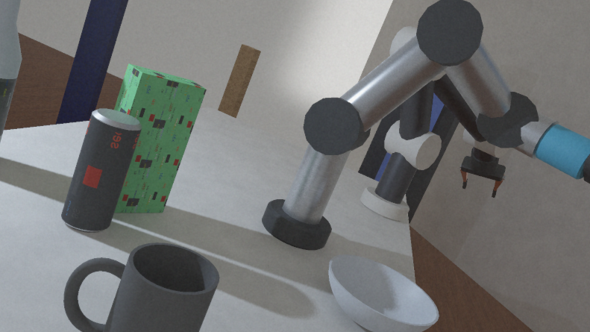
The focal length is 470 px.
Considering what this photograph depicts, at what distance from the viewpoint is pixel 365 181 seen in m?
1.348

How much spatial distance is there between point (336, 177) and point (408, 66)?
198mm

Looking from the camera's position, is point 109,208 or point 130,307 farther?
point 109,208

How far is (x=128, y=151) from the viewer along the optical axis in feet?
1.705

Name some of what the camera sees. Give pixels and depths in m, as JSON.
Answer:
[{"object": "mug", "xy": [147, 303], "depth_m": 0.325}, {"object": "can", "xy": [101, 170], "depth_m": 0.510}, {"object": "bowl", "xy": [380, 297], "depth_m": 0.642}, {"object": "box", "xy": [159, 134], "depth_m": 0.594}]

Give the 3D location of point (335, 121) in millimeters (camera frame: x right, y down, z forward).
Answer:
(59, -64, 676)

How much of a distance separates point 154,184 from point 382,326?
1.109ft

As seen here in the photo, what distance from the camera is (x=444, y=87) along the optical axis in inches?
39.25

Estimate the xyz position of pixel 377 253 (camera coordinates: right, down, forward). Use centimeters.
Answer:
(14.7, 15.5, 83.0)

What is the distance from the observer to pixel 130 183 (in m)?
0.597

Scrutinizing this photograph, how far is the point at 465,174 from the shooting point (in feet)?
4.483

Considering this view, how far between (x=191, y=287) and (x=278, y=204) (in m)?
0.381

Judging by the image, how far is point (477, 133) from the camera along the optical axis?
45.30 inches

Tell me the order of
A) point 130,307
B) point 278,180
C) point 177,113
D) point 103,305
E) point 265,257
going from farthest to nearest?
point 278,180 → point 265,257 → point 177,113 → point 103,305 → point 130,307

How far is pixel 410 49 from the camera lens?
0.647 meters

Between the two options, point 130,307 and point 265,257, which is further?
point 265,257

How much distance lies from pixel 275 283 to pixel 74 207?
249 millimetres

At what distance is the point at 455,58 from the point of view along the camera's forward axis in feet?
2.007
